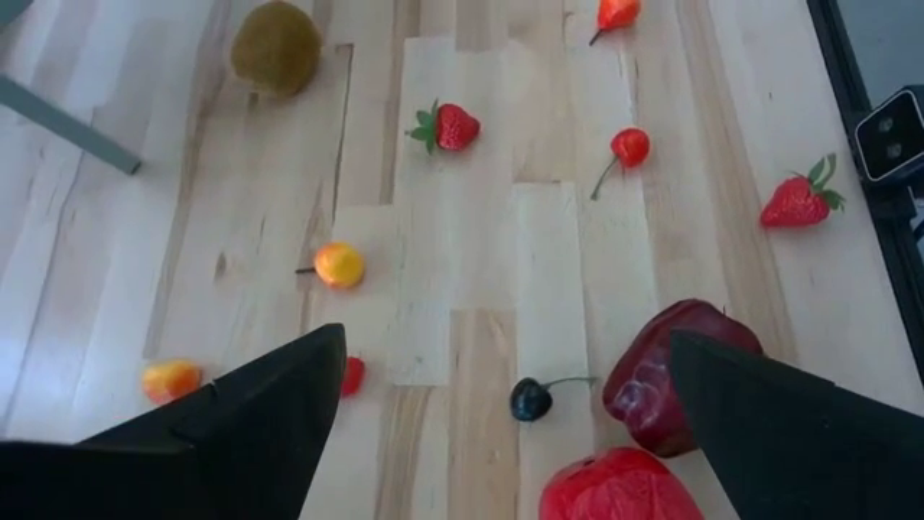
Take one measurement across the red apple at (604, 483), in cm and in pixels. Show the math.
Physical size ~ 6.4 cm
Opposite edges: (547, 483), (682, 483)
Size in the image = 682 - 547 = 135 px
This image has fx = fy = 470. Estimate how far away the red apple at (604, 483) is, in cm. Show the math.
Distance = focal length * physical size / size in the image = 470 * 6.4 / 135 = 22.3 cm
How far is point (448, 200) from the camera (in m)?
0.336
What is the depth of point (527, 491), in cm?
27.0
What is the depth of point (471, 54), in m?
0.376
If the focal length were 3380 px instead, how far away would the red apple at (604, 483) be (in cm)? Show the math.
Distance = focal length * physical size / size in the image = 3380 * 6.4 / 135 = 160.2 cm
